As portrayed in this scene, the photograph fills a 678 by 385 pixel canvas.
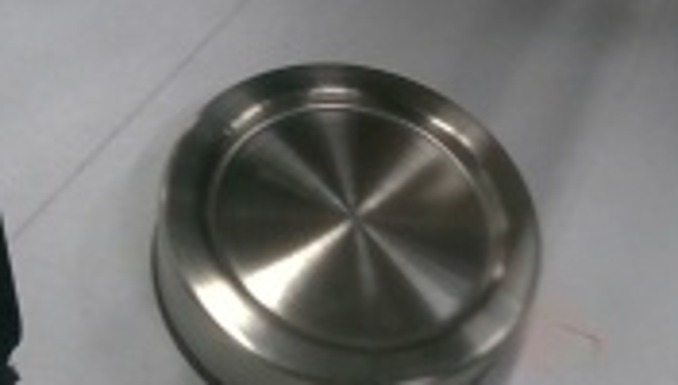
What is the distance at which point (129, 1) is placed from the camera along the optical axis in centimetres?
19.9

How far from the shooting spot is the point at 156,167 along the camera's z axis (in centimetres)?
17.5

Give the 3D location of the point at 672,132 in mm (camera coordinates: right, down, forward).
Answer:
(85, -15, 211)

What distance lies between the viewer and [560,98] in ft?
0.69

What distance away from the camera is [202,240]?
0.14 metres

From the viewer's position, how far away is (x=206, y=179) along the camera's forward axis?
15.2 cm

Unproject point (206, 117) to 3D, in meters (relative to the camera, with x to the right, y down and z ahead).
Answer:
(-0.025, -0.014, 0.159)

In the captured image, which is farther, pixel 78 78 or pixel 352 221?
pixel 78 78

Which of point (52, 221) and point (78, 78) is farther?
point (78, 78)

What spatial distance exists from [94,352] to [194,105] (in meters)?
0.06

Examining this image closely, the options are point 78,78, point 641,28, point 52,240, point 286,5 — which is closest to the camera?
point 52,240

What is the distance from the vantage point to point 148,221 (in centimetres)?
16.7

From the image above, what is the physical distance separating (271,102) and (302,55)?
1.52 inches

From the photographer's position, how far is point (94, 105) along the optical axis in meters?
0.18

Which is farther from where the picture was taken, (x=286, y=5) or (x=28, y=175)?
(x=286, y=5)

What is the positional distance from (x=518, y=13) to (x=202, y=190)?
0.372 feet

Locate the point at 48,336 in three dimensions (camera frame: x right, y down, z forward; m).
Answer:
(-0.051, 0.026, 0.149)

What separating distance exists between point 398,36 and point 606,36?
0.06 metres

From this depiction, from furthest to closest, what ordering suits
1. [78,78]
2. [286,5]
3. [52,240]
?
[286,5], [78,78], [52,240]

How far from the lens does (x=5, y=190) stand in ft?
0.54

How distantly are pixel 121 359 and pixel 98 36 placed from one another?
7.9cm

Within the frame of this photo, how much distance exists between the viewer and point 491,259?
15.4 centimetres

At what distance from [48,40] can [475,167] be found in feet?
0.32
